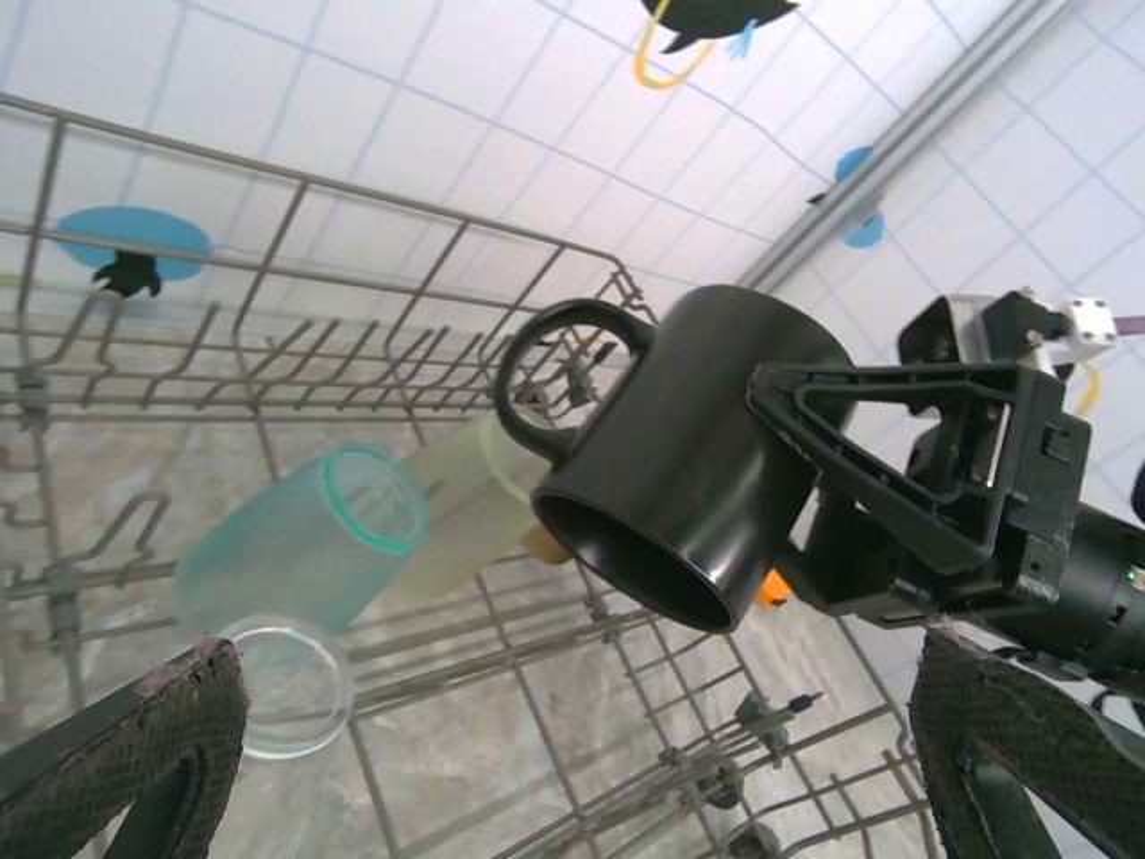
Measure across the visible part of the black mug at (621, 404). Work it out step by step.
Actual size ≈ 11.8 cm
Edges: (511, 347), (805, 502)
Size in the image = sqrt((805 - 511)^2 + (502 - 347)^2) = 332 px
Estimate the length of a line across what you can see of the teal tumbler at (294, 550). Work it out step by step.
Actual size ≈ 6.6 cm
Edges: (247, 503), (357, 613)
Size in the image = sqrt((357 - 247)^2 + (613 - 503)^2) = 156 px
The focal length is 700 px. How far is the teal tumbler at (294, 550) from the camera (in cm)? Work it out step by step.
Depth = focal length * actual size / size in the image = 700 * 6.6 / 156 = 29.6 cm
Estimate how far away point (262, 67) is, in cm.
39.9
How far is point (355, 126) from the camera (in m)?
0.46
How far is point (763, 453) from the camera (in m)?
0.22
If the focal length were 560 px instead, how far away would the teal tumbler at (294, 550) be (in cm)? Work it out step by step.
Depth = focal length * actual size / size in the image = 560 * 6.6 / 156 = 23.7 cm
